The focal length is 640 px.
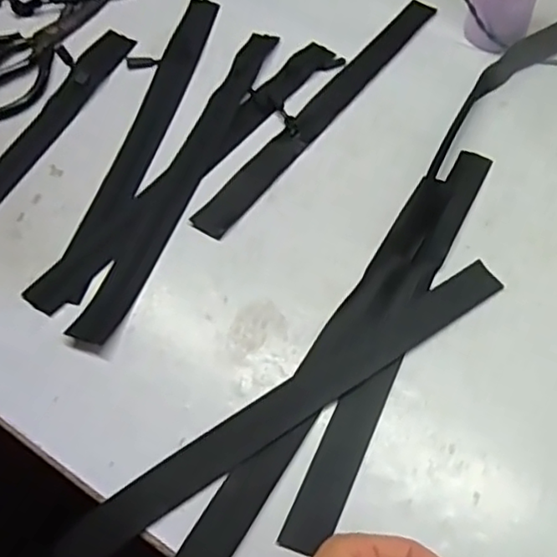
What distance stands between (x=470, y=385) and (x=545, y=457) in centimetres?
7.0

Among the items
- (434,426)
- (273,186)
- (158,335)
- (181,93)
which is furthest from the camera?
(181,93)

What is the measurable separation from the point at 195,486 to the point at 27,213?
0.878 ft

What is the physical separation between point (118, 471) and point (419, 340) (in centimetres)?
22.1

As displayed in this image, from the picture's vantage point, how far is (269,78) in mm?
609

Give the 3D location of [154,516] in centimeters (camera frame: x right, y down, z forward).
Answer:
(-7.5, 14.8, 41.5)

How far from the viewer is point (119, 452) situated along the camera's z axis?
438 millimetres

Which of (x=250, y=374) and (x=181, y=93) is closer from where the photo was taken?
(x=250, y=374)

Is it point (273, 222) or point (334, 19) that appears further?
point (334, 19)

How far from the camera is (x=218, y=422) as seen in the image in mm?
441

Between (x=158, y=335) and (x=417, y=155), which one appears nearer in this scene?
(x=158, y=335)

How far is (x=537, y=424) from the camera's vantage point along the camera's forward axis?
16.71 inches

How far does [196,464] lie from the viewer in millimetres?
428

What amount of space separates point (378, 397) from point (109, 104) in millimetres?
362

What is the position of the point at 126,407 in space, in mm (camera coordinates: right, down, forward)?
(-100, 88, 454)

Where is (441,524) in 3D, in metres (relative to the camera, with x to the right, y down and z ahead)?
(0.105, 0.158, 0.397)

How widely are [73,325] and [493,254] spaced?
1.056 ft

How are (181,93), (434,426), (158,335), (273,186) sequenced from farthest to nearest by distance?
(181,93), (273,186), (158,335), (434,426)

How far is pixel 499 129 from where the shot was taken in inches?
22.01

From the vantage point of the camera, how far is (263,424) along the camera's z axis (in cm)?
43.7

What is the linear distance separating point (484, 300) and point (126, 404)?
269 millimetres

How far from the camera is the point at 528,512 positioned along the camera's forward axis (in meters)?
0.40

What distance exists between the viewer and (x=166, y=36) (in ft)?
2.10
